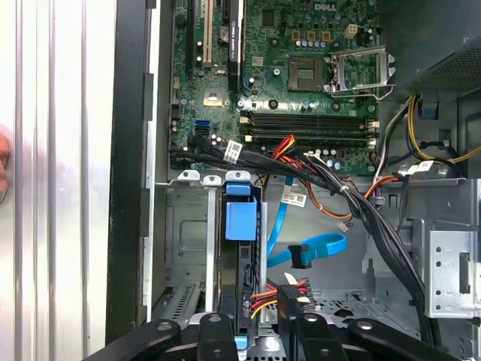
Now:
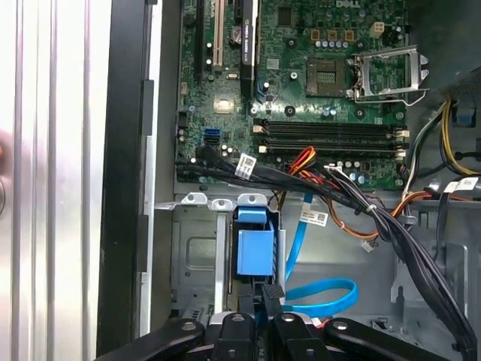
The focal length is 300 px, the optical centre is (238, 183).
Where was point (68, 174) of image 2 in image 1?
[68, 162]
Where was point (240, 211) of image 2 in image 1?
[227, 186]
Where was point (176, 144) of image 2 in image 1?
[170, 134]
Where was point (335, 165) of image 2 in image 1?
[314, 152]
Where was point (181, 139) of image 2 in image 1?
[174, 129]
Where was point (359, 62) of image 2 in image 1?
[335, 60]
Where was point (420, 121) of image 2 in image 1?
[390, 114]
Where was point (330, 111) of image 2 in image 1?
[309, 104]
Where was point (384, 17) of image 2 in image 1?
[357, 20]
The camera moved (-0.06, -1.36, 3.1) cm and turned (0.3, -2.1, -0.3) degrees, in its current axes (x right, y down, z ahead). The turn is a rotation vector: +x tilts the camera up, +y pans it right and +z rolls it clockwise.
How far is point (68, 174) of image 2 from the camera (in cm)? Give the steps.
Match in image 1: (68, 162)
Lens distortion: small
With the camera's turn undone = (68, 162) rotated by (-0.3, 2.1, 0.3) degrees = (82, 163)
Shift in x = 82 - 68 = 14 px
Pixels from centre = 82 - 238 = -156 px
Depth = (focal length * move right - pixels from centre * move ahead) / shift = (300 * (-0.06) - (-156) * 3.1) / 14 = (-18 - (-483.6)) / 14 = 465.6 / 14 = 33.3 cm
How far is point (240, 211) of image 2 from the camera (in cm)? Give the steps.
Match in image 1: (227, 186)
Lens distortion: small
With the camera's turn undone = (227, 186) rotated by (-0.3, 2.1, 0.3) degrees = (238, 188)
Shift in y = 188 - 211 = -23 px
Pixels from centre = 188 - 183 = 5 px
Depth = (focal length * move down - pixels from centre * move ahead) / shift = (300 * (-1.36) - 5 * 3.1) / (-23) = (-408 - 15.5) / (-23) = -423.5 / (-23) = 18.4 cm
